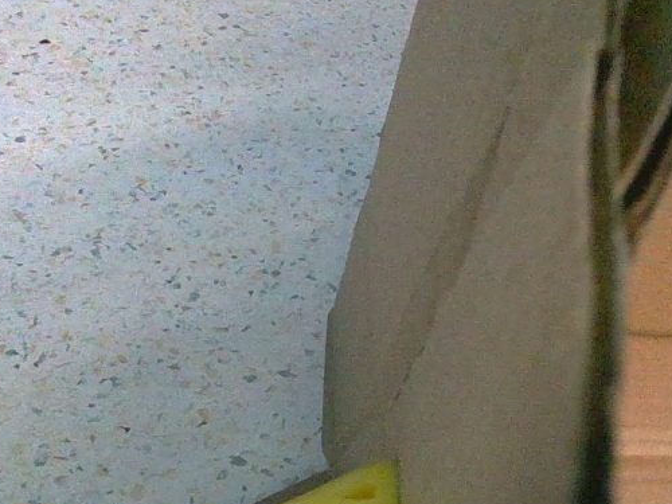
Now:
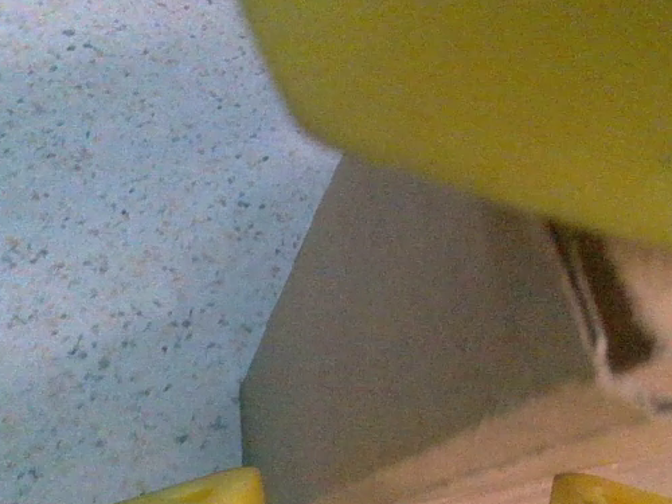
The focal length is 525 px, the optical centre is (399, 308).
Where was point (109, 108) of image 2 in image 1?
[244, 78]
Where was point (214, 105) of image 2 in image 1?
[339, 83]
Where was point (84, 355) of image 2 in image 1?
[178, 286]
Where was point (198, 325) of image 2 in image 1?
[286, 276]
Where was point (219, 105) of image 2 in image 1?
[344, 83]
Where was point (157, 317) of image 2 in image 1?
[250, 263]
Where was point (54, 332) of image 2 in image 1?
[157, 261]
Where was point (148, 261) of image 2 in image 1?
[252, 212]
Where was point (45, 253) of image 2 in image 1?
[164, 193]
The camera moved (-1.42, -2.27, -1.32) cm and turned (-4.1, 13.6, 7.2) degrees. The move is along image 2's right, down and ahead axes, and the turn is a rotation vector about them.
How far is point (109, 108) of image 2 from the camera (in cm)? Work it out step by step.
In image 1: (244, 78)
Lens distortion: small
With the camera's turn undone = (244, 78) rotated by (4.1, -13.6, -7.2) degrees = (50, 34)
Shift in y = 34 - 108 = -74 px
Pixels from centre = 34 - 308 = -274 px
Depth = (focal length * move down - pixels from centre * move ahead) / shift = (525 * (-2.27) - (-274) * (-1.32)) / (-74) = (-1191.75 - 361.68) / (-74) = -1553.43 / (-74) = 21.0 cm
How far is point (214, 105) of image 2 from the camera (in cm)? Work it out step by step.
In image 1: (339, 83)
Lens distortion: small
With the camera's turn undone = (339, 83) rotated by (4.1, -13.6, -7.2) degrees = (168, 39)
Shift in y = 39 - 105 = -66 px
Pixels from centre = 39 - 308 = -269 px
Depth = (focal length * move down - pixels from centre * move ahead) / shift = (525 * (-2.27) - (-269) * (-1.32)) / (-66) = (-1191.75 - 355.08) / (-66) = -1546.83 / (-66) = 23.4 cm
